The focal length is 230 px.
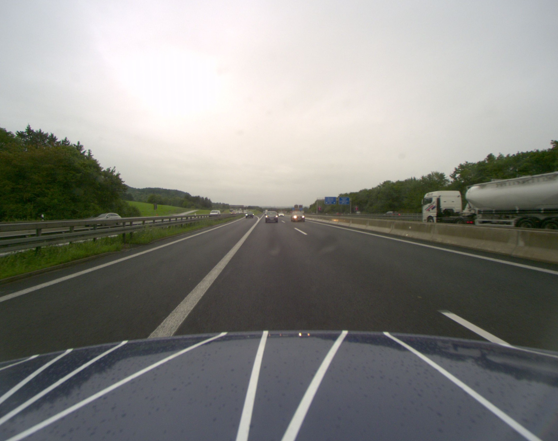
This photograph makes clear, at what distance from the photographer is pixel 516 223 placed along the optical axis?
53.5 feet

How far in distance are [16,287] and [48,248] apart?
200cm

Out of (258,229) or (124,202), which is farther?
(124,202)

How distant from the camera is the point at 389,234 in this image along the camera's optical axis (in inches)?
576

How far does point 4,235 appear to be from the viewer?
6.02 meters

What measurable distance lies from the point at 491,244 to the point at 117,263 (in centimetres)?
1278

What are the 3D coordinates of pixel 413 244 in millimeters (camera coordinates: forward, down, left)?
(11290, 1088, -6165)

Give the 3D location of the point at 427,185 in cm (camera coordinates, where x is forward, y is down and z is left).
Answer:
(7300, -1061, -4436)

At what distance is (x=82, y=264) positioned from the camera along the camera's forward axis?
25.1ft

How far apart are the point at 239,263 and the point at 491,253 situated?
832 centimetres

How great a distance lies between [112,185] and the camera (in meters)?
36.1

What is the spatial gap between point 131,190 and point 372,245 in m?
41.4

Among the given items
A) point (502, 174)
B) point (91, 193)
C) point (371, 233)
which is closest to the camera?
point (371, 233)

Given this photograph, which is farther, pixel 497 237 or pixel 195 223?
pixel 195 223

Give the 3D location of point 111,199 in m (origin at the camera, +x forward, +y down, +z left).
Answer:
(35.14, -3.28, 26.40)

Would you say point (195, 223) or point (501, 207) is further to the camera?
point (195, 223)

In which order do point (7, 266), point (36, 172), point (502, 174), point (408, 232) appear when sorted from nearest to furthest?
point (7, 266)
point (408, 232)
point (36, 172)
point (502, 174)

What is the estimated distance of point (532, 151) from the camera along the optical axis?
46109 millimetres

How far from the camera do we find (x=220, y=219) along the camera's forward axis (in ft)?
128

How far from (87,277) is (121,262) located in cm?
178

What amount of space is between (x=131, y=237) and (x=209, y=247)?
20.1 ft

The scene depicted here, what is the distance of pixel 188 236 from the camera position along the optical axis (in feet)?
53.0

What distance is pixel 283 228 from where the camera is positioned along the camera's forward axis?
21.7 meters
